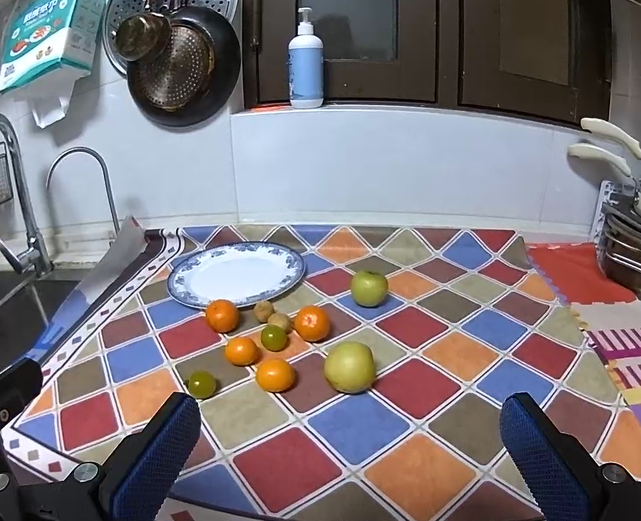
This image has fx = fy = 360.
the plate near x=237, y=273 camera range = 57.4 centimeters
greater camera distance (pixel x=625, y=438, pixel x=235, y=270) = pixel x=235, y=270
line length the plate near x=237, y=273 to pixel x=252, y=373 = 23.8 centimeters
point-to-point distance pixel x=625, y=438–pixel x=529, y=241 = 46.7 centimeters
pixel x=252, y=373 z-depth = 36.6 centimeters
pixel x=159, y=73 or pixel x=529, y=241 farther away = pixel x=529, y=241
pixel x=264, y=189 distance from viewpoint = 65.1 centimeters
